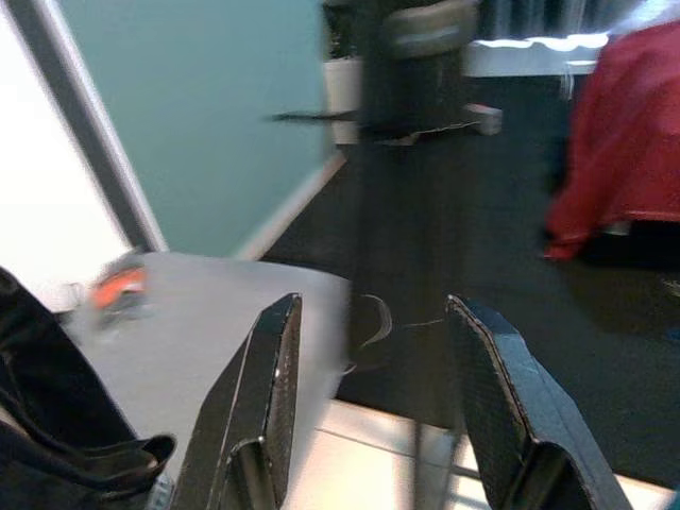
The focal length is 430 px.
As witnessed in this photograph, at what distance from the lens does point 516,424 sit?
0.232ft

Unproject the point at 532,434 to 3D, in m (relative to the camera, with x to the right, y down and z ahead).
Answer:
(0.030, 0.029, 0.067)

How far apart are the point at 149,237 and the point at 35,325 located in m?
0.791

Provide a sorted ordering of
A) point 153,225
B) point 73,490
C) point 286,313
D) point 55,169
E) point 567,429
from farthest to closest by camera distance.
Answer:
point 153,225 > point 55,169 > point 73,490 > point 286,313 > point 567,429

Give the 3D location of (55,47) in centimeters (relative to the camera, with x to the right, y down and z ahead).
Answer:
(-53.6, -37.5, 80.9)

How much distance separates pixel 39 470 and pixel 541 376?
0.298m

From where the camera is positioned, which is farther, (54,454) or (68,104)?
(68,104)

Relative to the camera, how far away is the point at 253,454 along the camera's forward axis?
67mm

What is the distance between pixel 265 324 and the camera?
91 mm

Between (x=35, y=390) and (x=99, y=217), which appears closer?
(x=35, y=390)

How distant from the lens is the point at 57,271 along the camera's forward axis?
0.847m

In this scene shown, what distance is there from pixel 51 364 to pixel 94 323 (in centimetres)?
54.0

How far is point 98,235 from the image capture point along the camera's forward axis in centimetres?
91.5

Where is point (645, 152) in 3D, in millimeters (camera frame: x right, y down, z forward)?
(761, -237, 1079)

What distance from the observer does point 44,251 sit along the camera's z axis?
0.821 metres

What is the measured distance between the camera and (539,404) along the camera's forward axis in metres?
0.072

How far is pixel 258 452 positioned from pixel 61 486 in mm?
274

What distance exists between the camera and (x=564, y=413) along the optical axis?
0.072 metres

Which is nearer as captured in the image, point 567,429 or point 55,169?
point 567,429

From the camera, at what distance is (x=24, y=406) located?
0.274 metres

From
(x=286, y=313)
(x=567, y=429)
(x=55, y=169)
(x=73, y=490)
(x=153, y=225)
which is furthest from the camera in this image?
(x=153, y=225)

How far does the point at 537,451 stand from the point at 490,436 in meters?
0.013

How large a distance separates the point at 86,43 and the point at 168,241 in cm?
46.7
